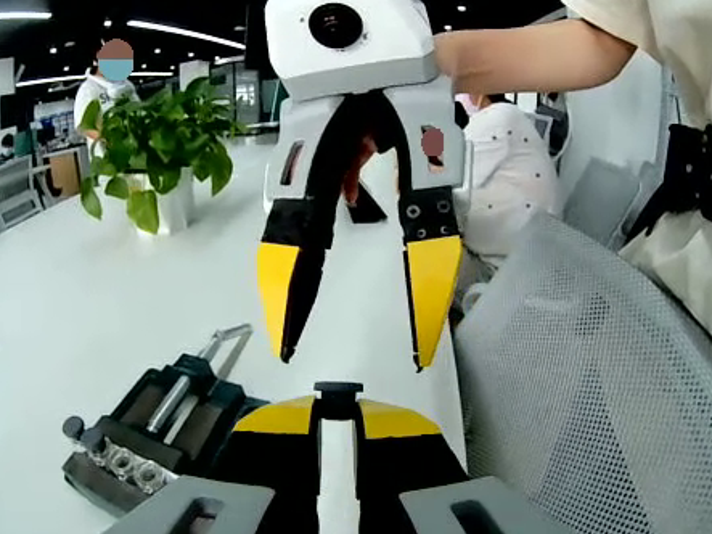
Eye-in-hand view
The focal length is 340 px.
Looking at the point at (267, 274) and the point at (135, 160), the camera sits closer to the point at (267, 274).
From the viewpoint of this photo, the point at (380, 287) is 45.8cm away.
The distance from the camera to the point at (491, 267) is 90.8cm.
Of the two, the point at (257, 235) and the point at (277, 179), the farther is the point at (257, 235).
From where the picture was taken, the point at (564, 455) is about 18.2cm away.
